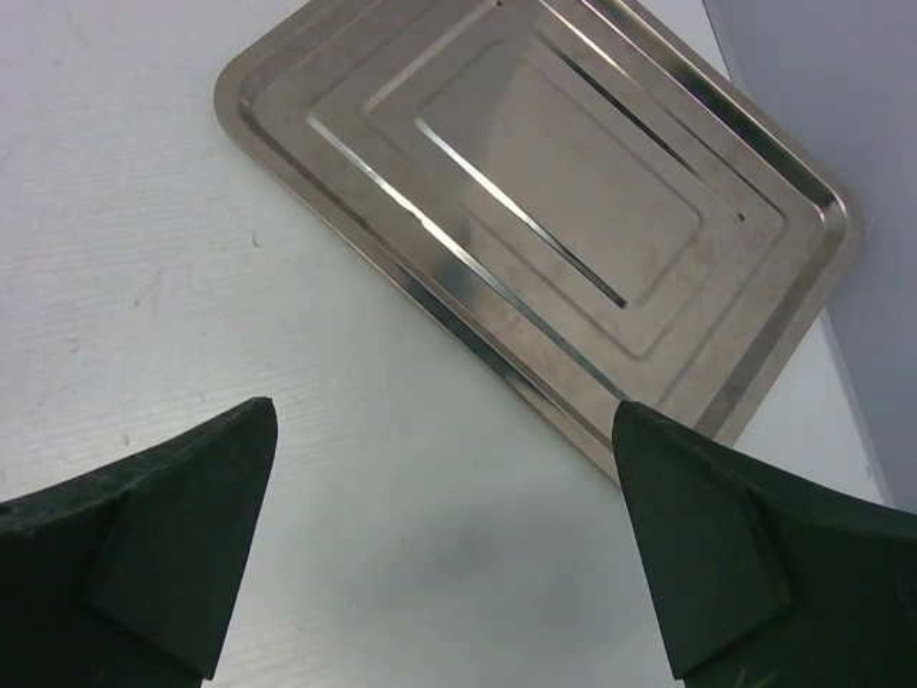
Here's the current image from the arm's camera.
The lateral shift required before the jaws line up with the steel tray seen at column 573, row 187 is 7.5 cm right.
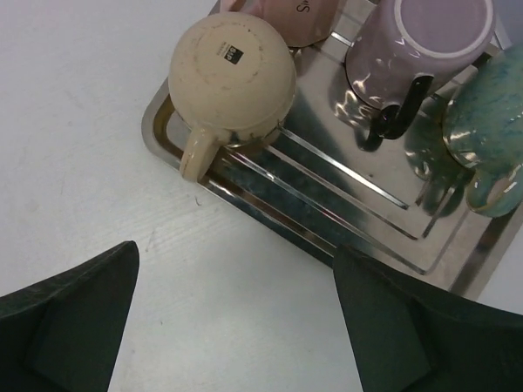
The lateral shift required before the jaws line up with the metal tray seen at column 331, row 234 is 8.7 cm right.
